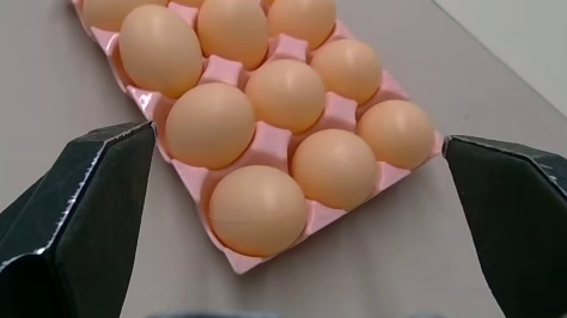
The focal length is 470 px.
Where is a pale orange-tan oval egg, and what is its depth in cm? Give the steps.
Location: (160, 50)
Edges: (119, 37), (202, 63)
Apparent span = sqrt((202 - 119)^2 + (63 - 37)^2) = 87 px
Actual span ≈ 4.4 cm
Distance from the camera = focal length * actual span / apparent span = 470 * 4.4 / 87 = 23.8 cm
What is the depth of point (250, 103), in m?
0.224
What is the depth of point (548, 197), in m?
0.069
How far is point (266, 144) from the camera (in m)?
0.222
